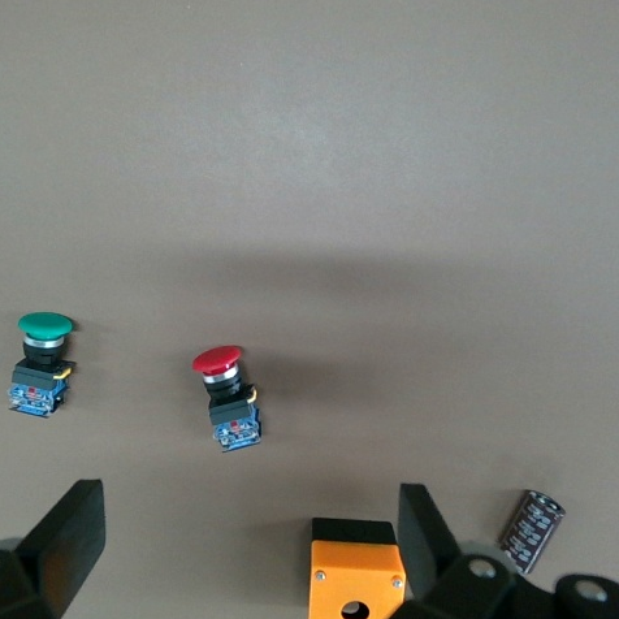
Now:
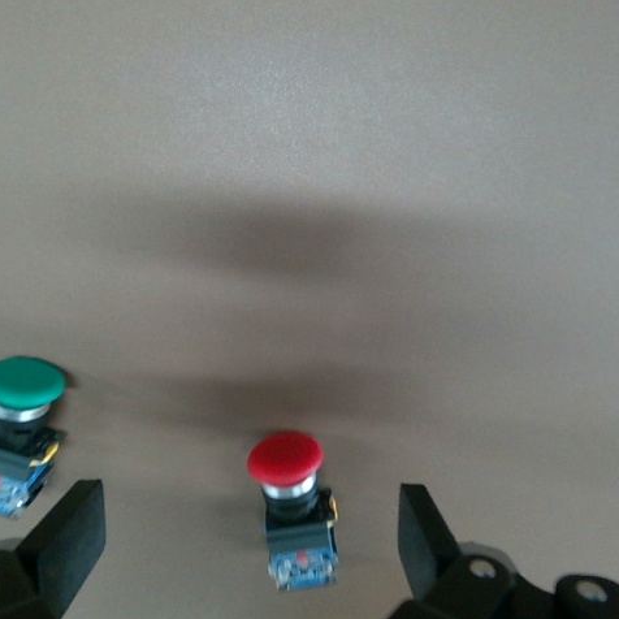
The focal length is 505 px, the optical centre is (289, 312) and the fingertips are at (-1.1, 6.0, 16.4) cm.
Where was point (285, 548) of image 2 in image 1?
[222, 419]
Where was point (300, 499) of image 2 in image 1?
[226, 382]
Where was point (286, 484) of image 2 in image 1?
[217, 372]
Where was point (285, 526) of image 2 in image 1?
[220, 404]
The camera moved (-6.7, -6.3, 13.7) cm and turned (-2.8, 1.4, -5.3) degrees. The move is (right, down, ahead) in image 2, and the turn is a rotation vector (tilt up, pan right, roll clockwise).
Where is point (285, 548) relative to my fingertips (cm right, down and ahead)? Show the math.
In image 1: (222, 419)
Lens distortion: small
With the camera's turn undone = (222, 419) rotated by (2.8, -1.4, 5.3) degrees = (202, 387)
Shift in y = 387 − 548 = -161 px
Pixels from centre = 387 − 312 = 75 px
Depth = (focal length × move down − pixels from centre × move ahead) ÷ shift = (505 × (-6.3) − 75 × 13.7) ÷ (-161) = (-3181.5 − 1027.5) ÷ (-161) = -4209 ÷ (-161) = 26.1 cm
Right of the camera = (x − centre x) × depth ÷ focal length = (285 − 289) × 26.1 ÷ 505 = -0.2 cm
Down from the camera = (y − centre y) × depth ÷ focal length = (548 − 312) × 26.1 ÷ 505 = 12.2 cm
Offset = (right, down, depth) − fingertips = (-0.2, 12.2, 26.1) − (-1.1, 6.0, 16.4) = (0.9, 6.2, 9.7) cm
Between the fingers? no
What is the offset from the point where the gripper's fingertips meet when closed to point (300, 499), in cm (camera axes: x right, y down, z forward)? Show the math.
In image 1: (226, 382)
Lens distortion: small
With the camera's turn undone = (226, 382) rotated by (2.8, -1.4, 5.3) degrees = (209, 351)
Shift in y = 351 − 499 = -148 px
Pixels from centre = 351 − 312 = 39 px
Depth = (focal length × move down − pixels from centre × move ahead) ÷ shift = (505 × (-6.3) − 39 × 13.7) ÷ (-148) = (-3181.5 − 534.3) ÷ (-148) = -3715.8 ÷ (-148) = 25.1 cm
Right of the camera = (x − centre x) × depth ÷ focal length = (300 − 289) × 25.1 ÷ 505 = 0.5 cm
Down from the camera = (y − centre y) × depth ÷ focal length = (499 − 312) × 25.1 ÷ 505 = 9.3 cm
Offset = (right, down, depth) − fingertips = (0.5, 9.3, 25.1) − (-1.1, 6.0, 16.4) = (1.6, 3.3, 8.7) cm
Between the fingers? no
